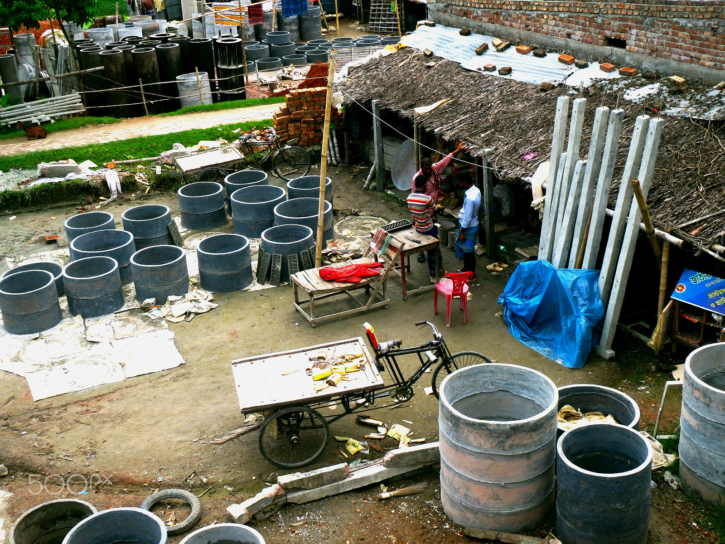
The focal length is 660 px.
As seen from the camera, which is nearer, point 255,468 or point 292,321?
point 255,468

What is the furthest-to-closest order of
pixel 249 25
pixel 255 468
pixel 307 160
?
pixel 249 25 > pixel 307 160 > pixel 255 468

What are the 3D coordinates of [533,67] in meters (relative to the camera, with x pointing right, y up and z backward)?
(3.11, 3.73, -11.98)

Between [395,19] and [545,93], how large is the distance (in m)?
22.3

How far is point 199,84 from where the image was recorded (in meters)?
21.8

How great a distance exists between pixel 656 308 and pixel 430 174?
401 centimetres

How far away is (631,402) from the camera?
650cm

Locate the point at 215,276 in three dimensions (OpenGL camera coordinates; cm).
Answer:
(-246, -8, -1104)

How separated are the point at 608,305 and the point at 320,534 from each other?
4.80m

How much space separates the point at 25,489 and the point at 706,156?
8921 millimetres

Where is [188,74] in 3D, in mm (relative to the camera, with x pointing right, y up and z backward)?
(-5938, 6741, -22375)

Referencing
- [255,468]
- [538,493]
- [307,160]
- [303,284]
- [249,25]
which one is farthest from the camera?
[249,25]

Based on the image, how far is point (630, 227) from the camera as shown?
8.09m

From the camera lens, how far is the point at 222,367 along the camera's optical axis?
911 centimetres

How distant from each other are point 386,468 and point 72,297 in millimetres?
6276

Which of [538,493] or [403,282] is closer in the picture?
[538,493]

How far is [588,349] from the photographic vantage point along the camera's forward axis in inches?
341

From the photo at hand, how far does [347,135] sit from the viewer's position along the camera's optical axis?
16578 millimetres

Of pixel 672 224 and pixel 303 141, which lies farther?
pixel 303 141

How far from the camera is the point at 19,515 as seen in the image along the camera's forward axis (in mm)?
6621

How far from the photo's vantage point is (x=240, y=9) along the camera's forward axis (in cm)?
2769

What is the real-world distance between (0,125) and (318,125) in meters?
9.64

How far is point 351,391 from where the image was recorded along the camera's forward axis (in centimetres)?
690
